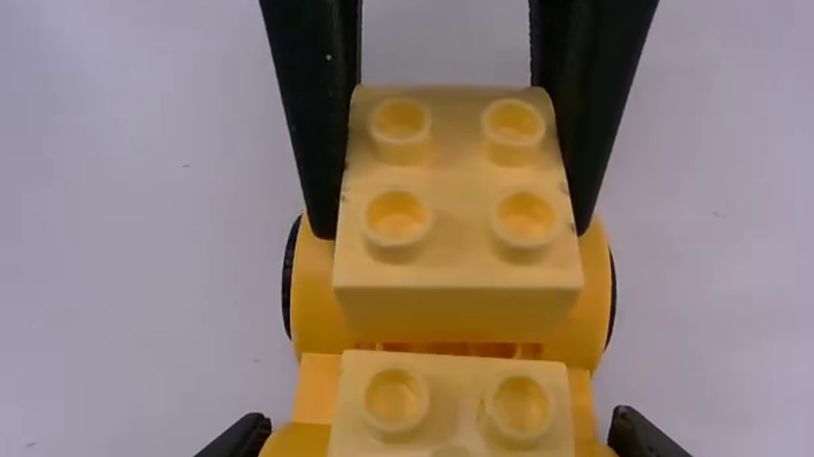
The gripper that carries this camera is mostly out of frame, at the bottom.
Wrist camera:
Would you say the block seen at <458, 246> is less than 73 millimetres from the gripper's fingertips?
yes
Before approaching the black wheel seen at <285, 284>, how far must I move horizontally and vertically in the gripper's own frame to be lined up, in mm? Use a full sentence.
To center the black wheel seen at <285, 284> on the tool axis, the gripper moves 27 millimetres left and 25 millimetres up.
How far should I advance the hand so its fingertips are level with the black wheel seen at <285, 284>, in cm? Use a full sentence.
Projected onto the approach axis, the distance from the fingertips to the black wheel seen at <285, 284> comes to 1.3 centimetres.
